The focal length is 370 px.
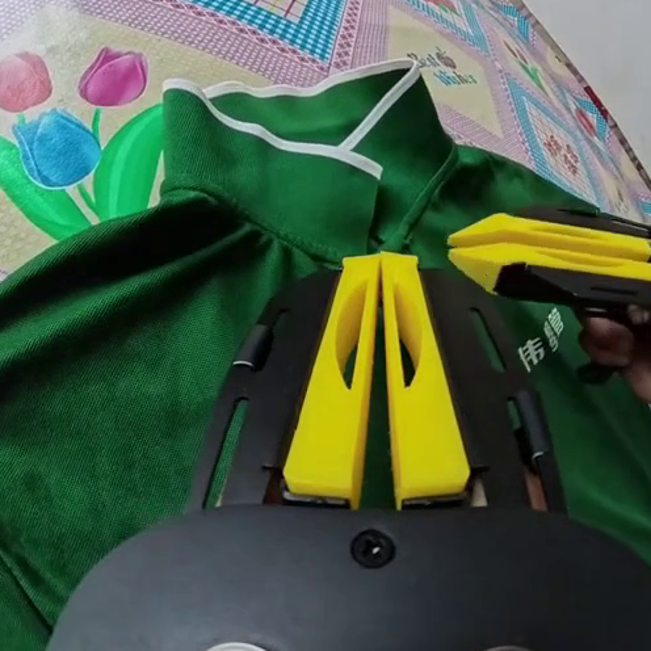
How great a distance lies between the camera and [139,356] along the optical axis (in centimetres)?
15.1

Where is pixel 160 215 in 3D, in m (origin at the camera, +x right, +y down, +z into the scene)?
(-0.076, -0.047, 0.156)

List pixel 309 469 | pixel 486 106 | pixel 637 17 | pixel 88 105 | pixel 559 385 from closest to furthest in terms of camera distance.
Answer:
pixel 309 469
pixel 88 105
pixel 559 385
pixel 486 106
pixel 637 17

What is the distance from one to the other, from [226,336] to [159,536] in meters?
0.12

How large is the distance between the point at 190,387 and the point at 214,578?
0.12 meters

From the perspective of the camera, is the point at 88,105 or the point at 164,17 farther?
the point at 164,17

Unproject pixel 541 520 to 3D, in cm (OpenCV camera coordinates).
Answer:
(3.3, 3.3, 4.9)

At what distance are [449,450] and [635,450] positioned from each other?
1.452 ft

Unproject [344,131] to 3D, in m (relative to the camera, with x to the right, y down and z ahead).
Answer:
(0.010, -0.131, 0.228)

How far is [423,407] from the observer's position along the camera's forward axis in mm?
76

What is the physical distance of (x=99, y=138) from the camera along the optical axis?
0.17 m

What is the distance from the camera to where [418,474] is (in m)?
0.07

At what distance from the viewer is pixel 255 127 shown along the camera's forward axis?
0.20 meters

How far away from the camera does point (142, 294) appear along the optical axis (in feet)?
0.50

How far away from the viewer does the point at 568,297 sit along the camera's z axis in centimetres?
13.6

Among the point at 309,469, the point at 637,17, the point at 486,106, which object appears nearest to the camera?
the point at 309,469

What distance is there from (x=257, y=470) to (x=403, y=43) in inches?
18.42

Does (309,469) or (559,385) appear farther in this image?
(559,385)

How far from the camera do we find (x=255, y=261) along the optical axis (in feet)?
0.61

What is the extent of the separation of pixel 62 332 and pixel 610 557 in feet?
0.59

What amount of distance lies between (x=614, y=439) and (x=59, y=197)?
0.50 m

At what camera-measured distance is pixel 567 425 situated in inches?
11.16

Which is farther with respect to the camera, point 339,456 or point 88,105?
point 88,105
